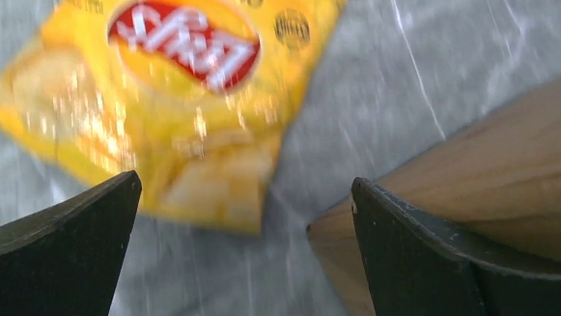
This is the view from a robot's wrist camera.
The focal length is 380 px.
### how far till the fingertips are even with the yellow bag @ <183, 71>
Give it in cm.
Around 8.9 cm

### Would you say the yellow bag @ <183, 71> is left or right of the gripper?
Left

